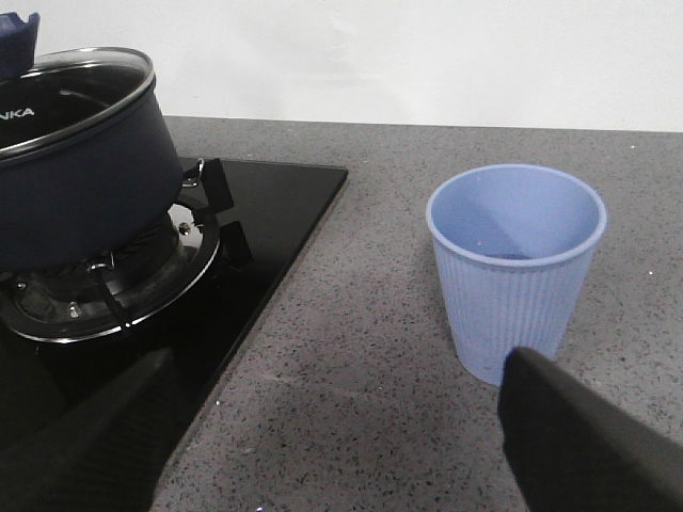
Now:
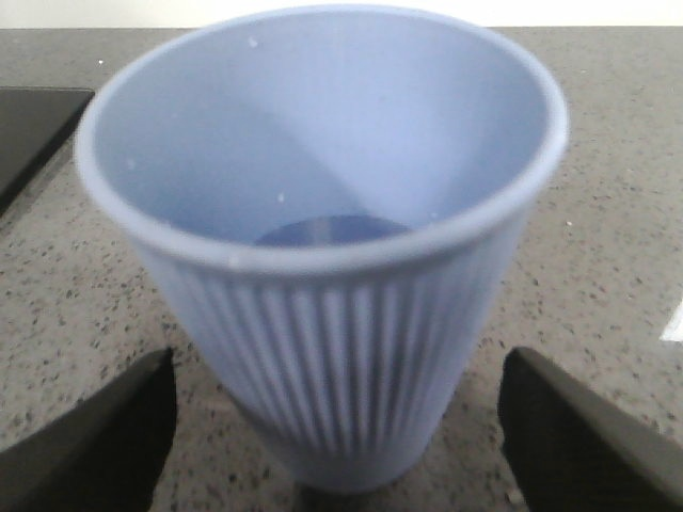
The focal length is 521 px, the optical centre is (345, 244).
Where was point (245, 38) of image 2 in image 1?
[476, 177]
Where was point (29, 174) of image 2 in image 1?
[320, 218]
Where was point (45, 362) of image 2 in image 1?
[348, 314]
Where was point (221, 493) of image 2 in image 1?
[441, 377]
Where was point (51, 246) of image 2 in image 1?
[338, 259]
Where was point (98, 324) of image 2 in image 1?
[370, 300]
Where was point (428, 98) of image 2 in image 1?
[554, 203]
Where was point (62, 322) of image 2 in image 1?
[352, 297]
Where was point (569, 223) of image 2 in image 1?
[651, 266]
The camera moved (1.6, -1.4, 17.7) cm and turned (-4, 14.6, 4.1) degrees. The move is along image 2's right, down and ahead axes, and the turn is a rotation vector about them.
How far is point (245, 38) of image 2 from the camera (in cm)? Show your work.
Match in image 1: (476, 177)
Lens distortion: small
Without the rotation = (476, 177) rotated by (4, -14.6, -4.1) degrees = (335, 138)
Disparity in y = 138 - 38 = 100 px
Pixels from centre = 138 - 244 = -106 px
Depth = (focal length × move down - pixels from centre × move ahead) / disparity = (521 × (-1.4) - (-106) × 17.7) / 100 = (-729.4 - (-1876.2)) / 100 = 1146.8 / 100 = 11.5 cm
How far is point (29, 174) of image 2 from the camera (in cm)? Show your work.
Match in image 1: (320, 218)
Lens distortion: small
Without the rotation = (320, 218) rotated by (4, -14.6, -4.1) degrees = (178, 186)
Disparity in x = 178 - 29 = 149 px
Pixels from centre = 178 - 345 = -167 px
Depth = (focal length × move right - pixels from centre × move ahead) / disparity = (521 × 1.6 - (-167) × 17.7) / 149 = (833.6 - (-2955.9)) / 149 = 3789.5 / 149 = 25.4 cm
